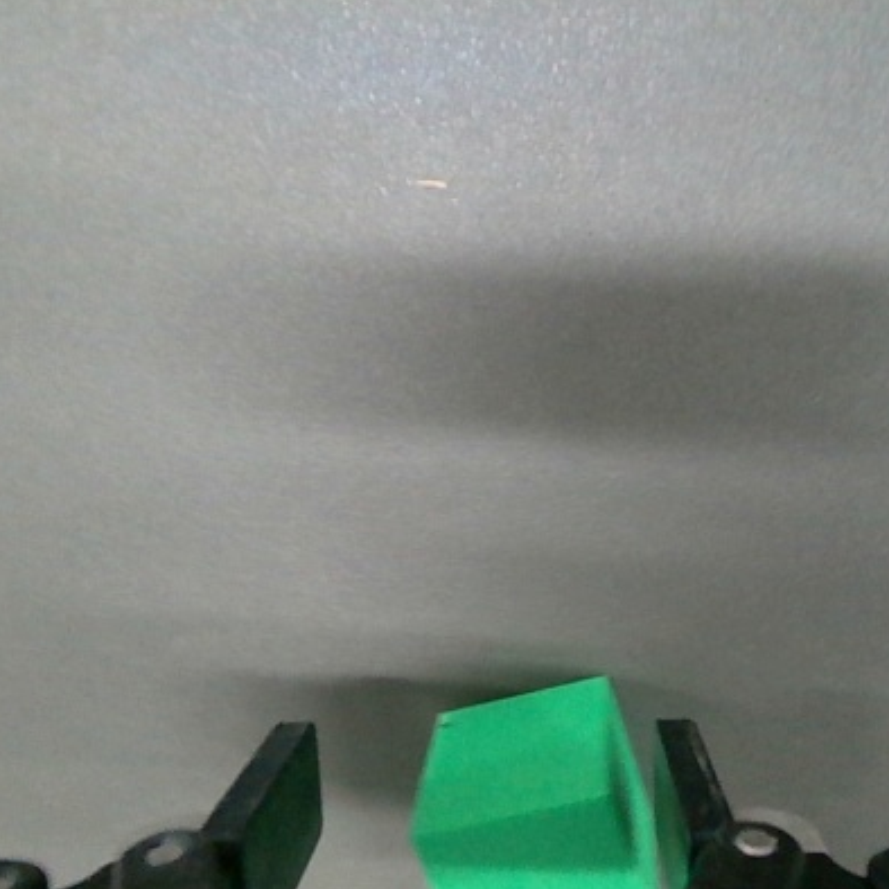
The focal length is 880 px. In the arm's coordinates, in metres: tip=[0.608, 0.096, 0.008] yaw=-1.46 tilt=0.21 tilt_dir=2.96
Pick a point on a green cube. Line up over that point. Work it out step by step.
Green cube: pixel (535, 826)
Spot straight below the gripper: (486, 800)
Error right in the picture ~ 0.011 m
Error up in the picture ~ 0.011 m (as if seen from straight overhead; perspective puts the point's pixel below the landing spot)
Picture right, in the arm's axes = (cos(yaw), sin(yaw)) = (cos(-1.46), sin(-1.46)) = (0.111, -0.994)
Picture up, in the arm's axes = (-sin(yaw), cos(yaw)) = (0.994, 0.111)
Move = error right * picture right + error up * picture up = 0.011 * (0.111, -0.994) + 0.011 * (0.994, 0.111) = (0.012, -0.010) m
New position = tip + move = (0.608, 0.096) + (0.012, -0.010) = (0.620, 0.086) m
Length of the move = sqrt(0.012**2 + (-0.010)**2) = 0.016 m
Lined up already (within 0.02 m)? 0.016 < 0.02, so yes
